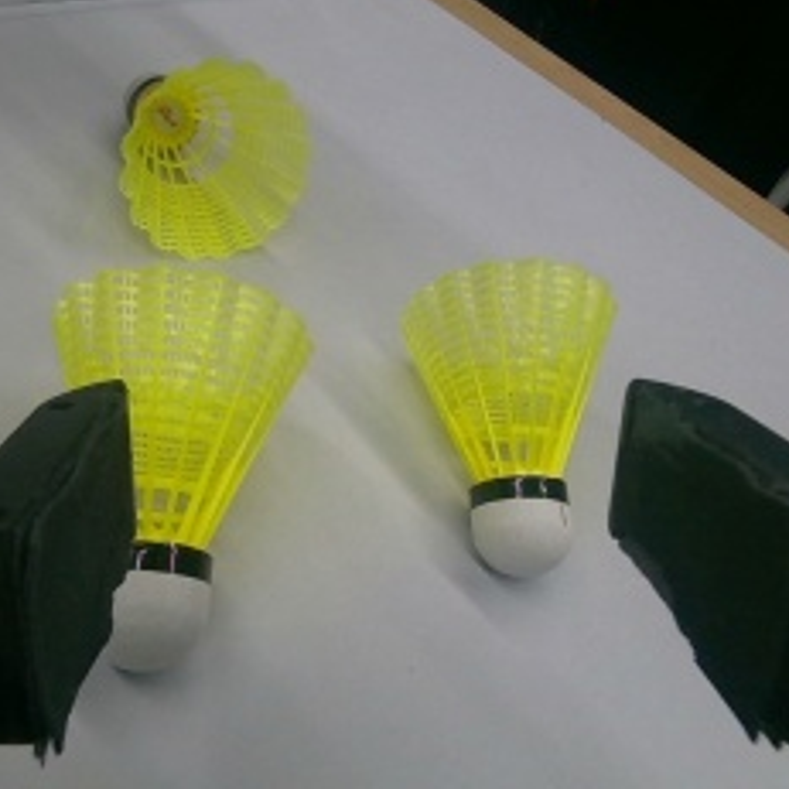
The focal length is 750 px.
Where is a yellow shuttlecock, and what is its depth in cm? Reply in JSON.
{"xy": [510, 319], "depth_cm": 20.4}
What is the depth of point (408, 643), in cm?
18.5
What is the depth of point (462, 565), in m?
0.205
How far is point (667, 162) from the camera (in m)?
0.455
